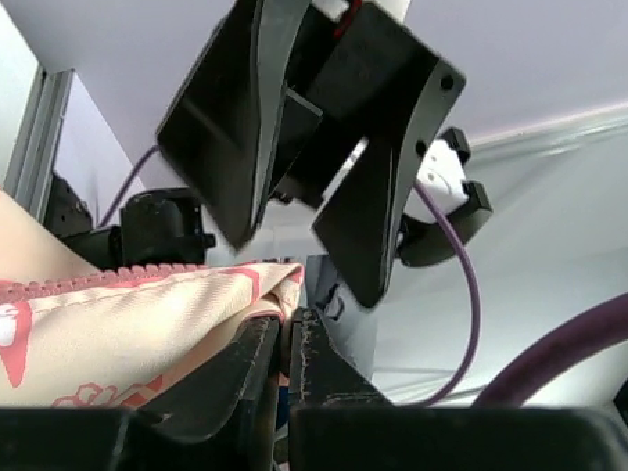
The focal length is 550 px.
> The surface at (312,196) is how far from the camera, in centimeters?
I'd estimate 27.8 cm.
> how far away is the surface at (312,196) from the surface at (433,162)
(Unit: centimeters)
The distance is about 22.5 cm.
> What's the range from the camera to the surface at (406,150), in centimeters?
Depth: 24.2 cm.
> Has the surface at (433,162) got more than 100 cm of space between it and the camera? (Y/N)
N
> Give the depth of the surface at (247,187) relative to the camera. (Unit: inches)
7.2 in.
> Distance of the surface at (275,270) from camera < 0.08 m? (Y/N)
N
